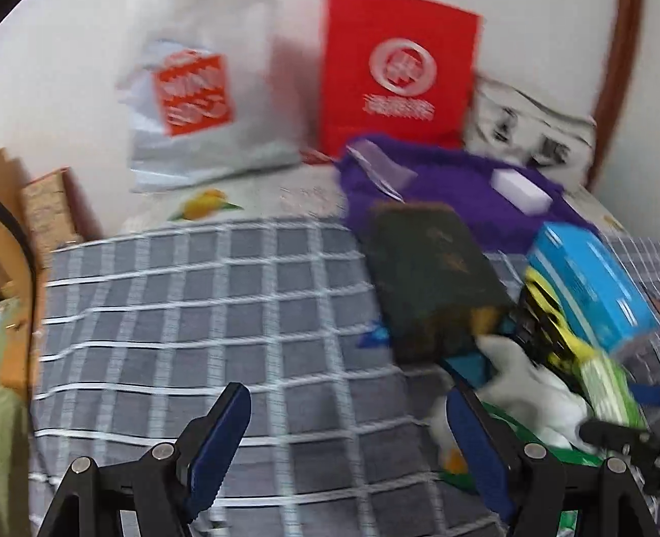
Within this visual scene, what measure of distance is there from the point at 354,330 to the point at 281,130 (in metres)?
0.287

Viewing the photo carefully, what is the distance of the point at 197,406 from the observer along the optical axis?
0.182 m

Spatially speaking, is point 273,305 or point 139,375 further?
point 273,305

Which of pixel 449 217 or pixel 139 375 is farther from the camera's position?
pixel 449 217

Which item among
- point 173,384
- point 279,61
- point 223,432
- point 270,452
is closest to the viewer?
point 223,432

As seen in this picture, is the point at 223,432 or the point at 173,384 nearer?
the point at 223,432

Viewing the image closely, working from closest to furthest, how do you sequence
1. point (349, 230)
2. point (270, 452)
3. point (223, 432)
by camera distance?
1. point (223, 432)
2. point (270, 452)
3. point (349, 230)

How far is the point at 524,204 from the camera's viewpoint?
38.0 cm

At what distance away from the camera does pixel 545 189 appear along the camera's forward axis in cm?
41.5

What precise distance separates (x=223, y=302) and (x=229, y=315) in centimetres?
1.5

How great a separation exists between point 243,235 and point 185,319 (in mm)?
96

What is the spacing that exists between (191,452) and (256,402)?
13.0 cm

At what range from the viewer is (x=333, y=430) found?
175 millimetres

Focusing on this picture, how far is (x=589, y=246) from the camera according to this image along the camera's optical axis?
249 millimetres

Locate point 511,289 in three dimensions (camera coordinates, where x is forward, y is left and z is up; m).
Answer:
(0.277, -0.183, -0.017)

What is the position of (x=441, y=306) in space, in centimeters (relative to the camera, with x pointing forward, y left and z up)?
(17.8, -6.7, -2.2)

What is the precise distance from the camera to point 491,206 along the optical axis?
1.280ft

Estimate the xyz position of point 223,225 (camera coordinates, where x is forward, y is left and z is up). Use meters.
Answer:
(0.293, 0.104, 0.044)

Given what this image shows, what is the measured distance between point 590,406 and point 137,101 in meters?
0.533

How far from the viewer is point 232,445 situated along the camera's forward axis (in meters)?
0.083

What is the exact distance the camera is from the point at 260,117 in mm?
345

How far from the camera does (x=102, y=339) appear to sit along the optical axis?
210mm

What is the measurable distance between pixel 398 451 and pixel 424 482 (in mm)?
26
